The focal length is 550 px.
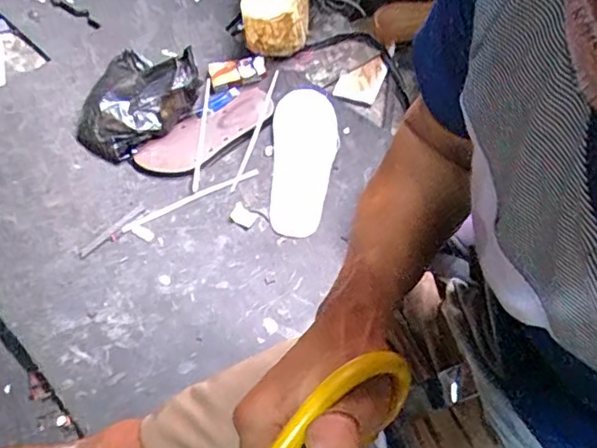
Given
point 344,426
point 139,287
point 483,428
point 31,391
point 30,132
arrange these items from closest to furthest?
point 344,426 → point 483,428 → point 31,391 → point 139,287 → point 30,132

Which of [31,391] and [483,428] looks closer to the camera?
[483,428]

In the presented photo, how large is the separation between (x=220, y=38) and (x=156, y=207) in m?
0.355

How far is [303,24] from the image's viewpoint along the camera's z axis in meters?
0.943

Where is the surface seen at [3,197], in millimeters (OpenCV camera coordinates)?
(-441, -39, 820)

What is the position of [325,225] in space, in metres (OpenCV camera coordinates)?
(0.041, 0.002, 0.825)

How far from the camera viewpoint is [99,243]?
810 millimetres

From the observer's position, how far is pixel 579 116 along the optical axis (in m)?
0.220

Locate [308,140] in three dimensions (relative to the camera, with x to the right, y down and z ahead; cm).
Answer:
(1.5, -13.4, 88.2)

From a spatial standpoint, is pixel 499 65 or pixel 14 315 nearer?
pixel 499 65

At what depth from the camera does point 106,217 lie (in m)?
0.834

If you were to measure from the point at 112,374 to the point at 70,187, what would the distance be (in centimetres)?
31.0

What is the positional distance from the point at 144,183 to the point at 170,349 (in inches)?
10.79

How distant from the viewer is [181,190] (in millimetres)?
858

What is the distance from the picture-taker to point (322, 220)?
32.58 inches

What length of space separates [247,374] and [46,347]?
1.051ft

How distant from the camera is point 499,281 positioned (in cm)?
31.9

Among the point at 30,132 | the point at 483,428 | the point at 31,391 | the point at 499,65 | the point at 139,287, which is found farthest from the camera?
the point at 30,132

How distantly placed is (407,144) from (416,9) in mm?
628

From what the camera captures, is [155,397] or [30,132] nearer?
[155,397]

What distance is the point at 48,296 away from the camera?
2.462 ft

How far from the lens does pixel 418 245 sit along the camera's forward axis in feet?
1.276

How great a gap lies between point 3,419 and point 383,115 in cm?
69.9
